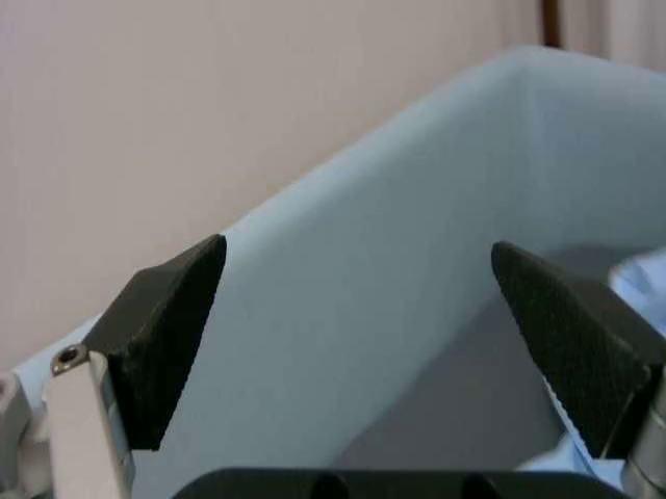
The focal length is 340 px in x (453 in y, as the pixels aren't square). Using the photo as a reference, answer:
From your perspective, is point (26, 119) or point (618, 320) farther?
point (26, 119)

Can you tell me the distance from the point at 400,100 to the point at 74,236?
0.686 meters

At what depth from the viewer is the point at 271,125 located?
677 mm

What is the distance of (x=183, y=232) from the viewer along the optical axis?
2.062 feet

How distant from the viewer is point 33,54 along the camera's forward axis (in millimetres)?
510

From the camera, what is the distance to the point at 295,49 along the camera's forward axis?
2.230 ft

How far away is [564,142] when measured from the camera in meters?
0.680

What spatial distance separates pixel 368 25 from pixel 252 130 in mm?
318

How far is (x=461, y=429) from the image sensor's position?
0.524m

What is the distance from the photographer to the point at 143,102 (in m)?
0.578

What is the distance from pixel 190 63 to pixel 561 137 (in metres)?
0.729

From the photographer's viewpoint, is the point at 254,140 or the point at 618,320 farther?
the point at 254,140

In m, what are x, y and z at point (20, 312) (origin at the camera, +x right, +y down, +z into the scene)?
(-0.495, 0.074, 0.535)

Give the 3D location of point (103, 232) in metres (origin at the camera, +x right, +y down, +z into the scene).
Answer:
(-0.387, -0.024, 0.573)

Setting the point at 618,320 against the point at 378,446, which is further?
the point at 378,446

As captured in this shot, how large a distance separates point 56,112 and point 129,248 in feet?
0.624

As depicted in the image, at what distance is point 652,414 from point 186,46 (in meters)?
0.686

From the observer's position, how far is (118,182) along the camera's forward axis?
1.885ft

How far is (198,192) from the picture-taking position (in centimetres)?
63.2

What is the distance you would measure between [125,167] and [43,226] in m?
0.139

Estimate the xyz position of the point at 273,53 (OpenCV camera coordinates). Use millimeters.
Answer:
(-111, -291, 662)
